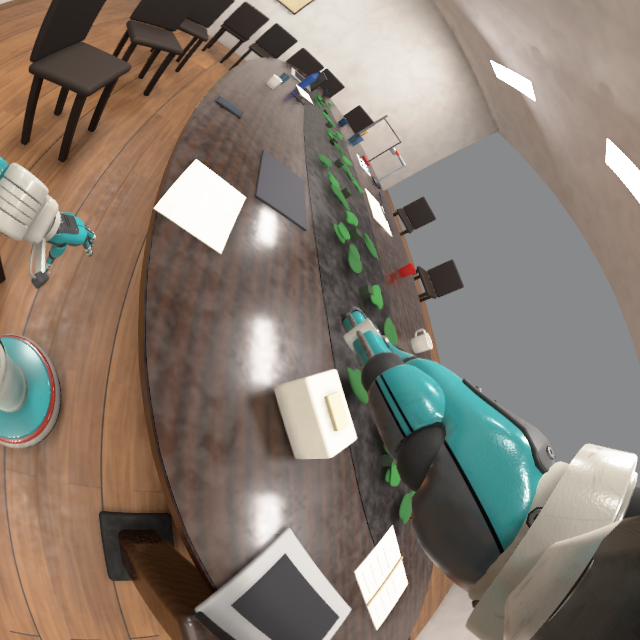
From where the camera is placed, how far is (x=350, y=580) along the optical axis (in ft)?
1.70

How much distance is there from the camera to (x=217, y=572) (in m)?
0.32

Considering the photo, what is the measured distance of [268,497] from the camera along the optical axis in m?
0.48

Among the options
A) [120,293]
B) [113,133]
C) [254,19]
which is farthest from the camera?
[254,19]

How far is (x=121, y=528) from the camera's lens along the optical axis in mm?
635

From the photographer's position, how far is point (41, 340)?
677 millimetres

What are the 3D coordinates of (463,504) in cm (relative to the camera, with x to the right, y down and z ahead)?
(2.4, 3.1, 3.4)

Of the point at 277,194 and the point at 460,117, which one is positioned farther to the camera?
the point at 460,117

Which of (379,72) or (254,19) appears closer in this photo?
(254,19)

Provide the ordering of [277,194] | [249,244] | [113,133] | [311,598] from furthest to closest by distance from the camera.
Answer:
[113,133] → [277,194] → [249,244] → [311,598]

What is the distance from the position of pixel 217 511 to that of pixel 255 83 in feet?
6.32

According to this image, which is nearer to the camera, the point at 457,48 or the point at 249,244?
the point at 249,244

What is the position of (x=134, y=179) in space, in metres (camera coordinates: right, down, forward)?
(-1.100, -0.833, 1.216)

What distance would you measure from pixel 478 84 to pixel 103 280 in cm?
677.4

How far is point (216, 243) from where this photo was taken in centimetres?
61.1

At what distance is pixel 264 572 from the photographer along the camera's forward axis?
370 mm

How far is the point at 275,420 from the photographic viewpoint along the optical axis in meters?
0.58

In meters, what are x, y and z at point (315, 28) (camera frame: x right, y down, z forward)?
(-0.076, -4.927, 2.744)

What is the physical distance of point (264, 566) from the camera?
378 mm

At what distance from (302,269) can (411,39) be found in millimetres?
5506

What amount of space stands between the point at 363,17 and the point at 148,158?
4608mm

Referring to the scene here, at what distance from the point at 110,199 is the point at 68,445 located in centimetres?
121.1

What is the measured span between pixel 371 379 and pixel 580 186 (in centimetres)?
475.4
